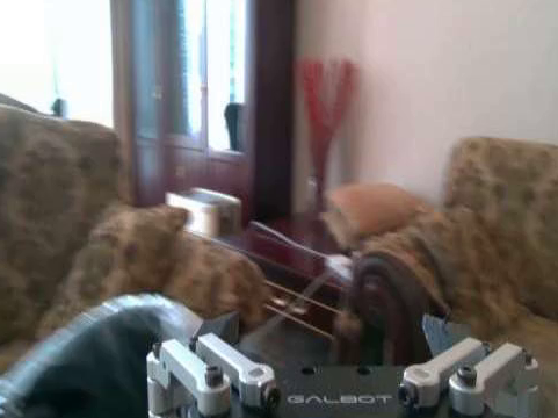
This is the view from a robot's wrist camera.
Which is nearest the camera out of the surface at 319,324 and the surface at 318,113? surface at 319,324
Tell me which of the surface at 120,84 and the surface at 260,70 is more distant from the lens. surface at 120,84
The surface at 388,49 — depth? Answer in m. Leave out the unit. 2.22
